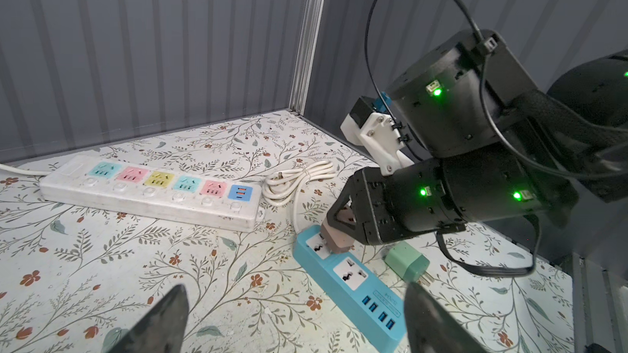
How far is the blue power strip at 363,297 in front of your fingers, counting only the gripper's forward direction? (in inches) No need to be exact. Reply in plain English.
The along-axis distance from the fingertips to the blue power strip at 363,297 works out to 5 inches.
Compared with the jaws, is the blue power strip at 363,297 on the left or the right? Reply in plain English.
To line up with the blue power strip at 363,297, the gripper must shift right.
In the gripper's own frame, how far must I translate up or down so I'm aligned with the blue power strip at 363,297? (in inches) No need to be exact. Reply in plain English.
The TCP, moving up or down in the gripper's own frame to center on the blue power strip at 363,297, needs to go 7 inches down.
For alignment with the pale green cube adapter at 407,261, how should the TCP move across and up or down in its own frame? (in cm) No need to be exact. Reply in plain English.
The alignment correction needed for the pale green cube adapter at 407,261 in the gripper frame is 16 centimeters to the right and 20 centimeters down.
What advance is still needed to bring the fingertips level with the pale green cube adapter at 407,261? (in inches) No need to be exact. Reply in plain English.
The axial distance from the jaws to the pale green cube adapter at 407,261 is 8 inches.
